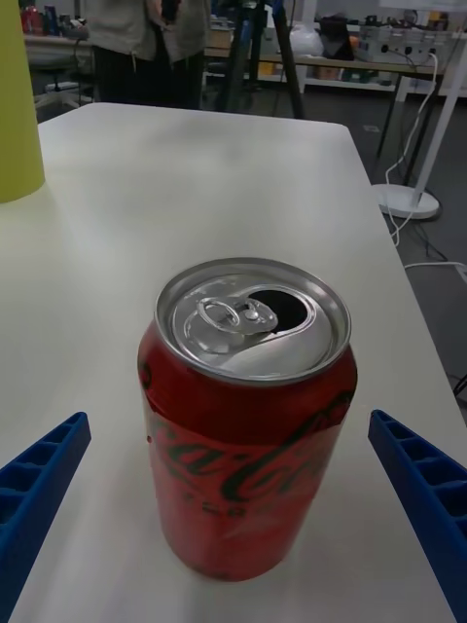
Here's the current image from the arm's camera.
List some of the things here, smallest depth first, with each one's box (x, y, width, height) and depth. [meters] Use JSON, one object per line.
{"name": "red soda can", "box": [138, 258, 219, 323], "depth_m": 0.099}
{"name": "black tripod", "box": [216, 0, 89, 119], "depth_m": 1.247}
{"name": "white cable", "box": [385, 53, 54, 194], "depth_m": 2.254}
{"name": "white plastic bag", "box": [290, 24, 34, 32], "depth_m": 2.321}
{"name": "white stand", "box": [374, 44, 93, 175], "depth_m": 2.505}
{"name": "white stand", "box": [34, 83, 57, 27], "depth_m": 3.018}

